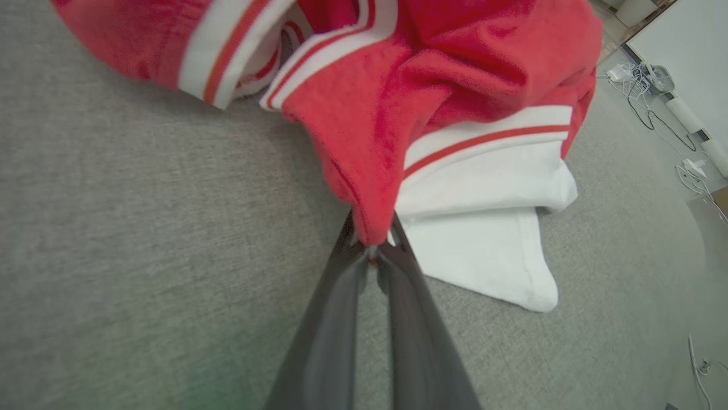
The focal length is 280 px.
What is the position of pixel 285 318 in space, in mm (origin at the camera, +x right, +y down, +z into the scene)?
(-25, 39, 88)

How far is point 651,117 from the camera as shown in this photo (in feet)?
6.116

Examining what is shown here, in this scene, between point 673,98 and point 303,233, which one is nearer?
point 303,233

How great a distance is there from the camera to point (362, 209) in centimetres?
7.7

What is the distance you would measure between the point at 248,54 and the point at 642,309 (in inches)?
11.37

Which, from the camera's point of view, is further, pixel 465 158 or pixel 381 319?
pixel 465 158

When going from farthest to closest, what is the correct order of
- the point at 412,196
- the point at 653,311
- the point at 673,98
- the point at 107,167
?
the point at 673,98, the point at 653,311, the point at 412,196, the point at 107,167

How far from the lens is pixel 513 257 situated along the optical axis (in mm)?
145

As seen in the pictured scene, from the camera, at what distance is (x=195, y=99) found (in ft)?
0.354

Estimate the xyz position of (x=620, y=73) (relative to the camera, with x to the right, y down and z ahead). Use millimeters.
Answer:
(1904, -914, 1975)

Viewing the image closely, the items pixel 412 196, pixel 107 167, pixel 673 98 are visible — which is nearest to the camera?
pixel 107 167

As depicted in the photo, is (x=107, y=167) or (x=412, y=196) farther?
(x=412, y=196)

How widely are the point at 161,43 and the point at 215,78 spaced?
0.054ft

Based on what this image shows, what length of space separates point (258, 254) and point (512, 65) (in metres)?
0.111

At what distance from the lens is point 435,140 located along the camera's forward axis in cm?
12.1

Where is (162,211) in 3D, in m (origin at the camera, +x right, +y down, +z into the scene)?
(-0.063, 0.005, 0.086)

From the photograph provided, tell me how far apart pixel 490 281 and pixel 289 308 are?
0.095 meters

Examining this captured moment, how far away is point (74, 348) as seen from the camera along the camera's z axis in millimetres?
65

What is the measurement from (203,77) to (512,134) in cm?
13.2

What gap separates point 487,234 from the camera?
5.61 inches

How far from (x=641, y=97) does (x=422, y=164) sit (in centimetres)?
289.2

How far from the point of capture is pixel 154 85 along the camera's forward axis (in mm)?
104

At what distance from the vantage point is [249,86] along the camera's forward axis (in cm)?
11.0
